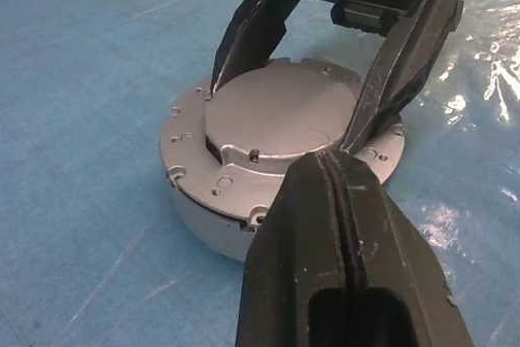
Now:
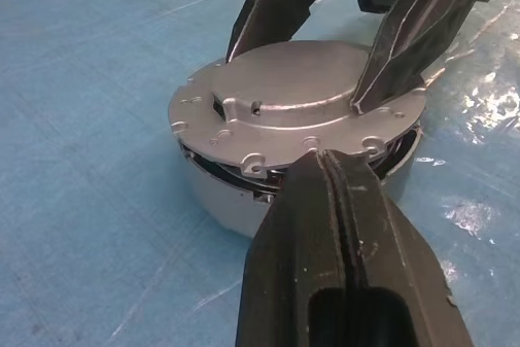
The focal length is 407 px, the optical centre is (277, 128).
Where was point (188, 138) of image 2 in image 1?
moved
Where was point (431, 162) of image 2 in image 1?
hidden
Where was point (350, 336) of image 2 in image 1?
on the gripper
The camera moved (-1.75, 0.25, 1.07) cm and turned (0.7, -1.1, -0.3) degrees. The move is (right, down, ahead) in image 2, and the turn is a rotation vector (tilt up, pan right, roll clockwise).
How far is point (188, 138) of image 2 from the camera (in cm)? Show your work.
Match in image 1: it moved, so can't triangulate
Estimated depth ≈ 12.3 cm
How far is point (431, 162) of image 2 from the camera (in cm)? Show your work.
Match in image 1: hidden, so can't triangulate
Estimated depth ≈ 19.1 cm
